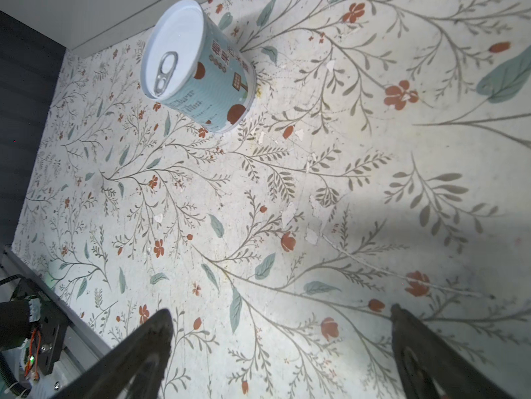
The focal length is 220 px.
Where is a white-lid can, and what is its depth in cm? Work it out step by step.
Pixel: (196, 73)
Edges: (178, 110), (221, 32)
Apparent span = √((221 - 178)² + (110 - 32)²) = 89 px
Actual span ≈ 6.4 cm
Distance from the camera = focal length × actual span / apparent span = 220 × 6.4 / 89 = 15.8 cm
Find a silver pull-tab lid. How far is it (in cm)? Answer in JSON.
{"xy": [163, 76], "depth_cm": 17.2}
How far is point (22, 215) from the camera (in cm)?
48.9
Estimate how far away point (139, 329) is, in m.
0.080
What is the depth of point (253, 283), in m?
0.170
